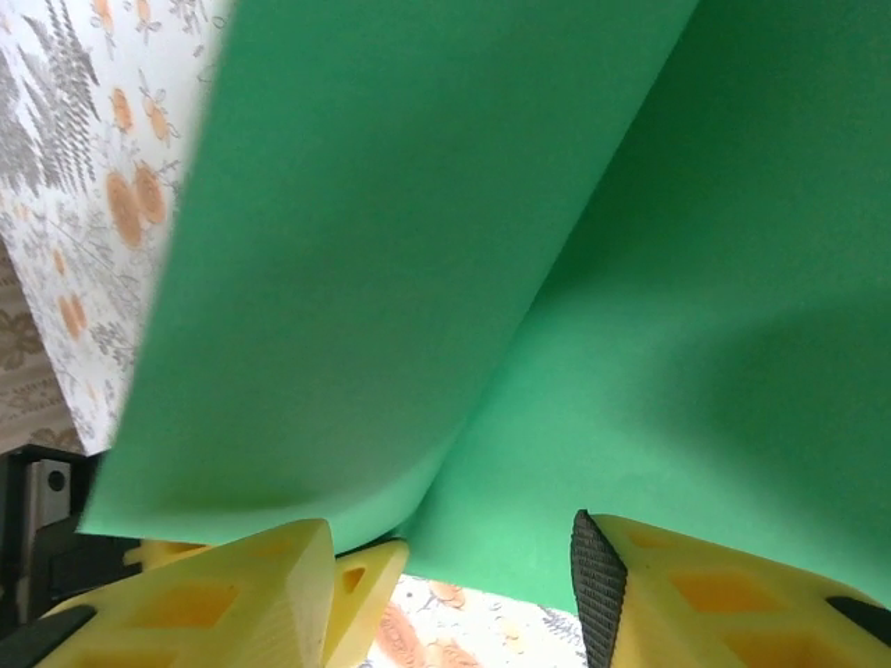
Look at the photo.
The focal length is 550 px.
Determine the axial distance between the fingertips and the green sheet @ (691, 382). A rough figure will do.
1 in.
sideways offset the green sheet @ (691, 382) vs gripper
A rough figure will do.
Right: 2 in.
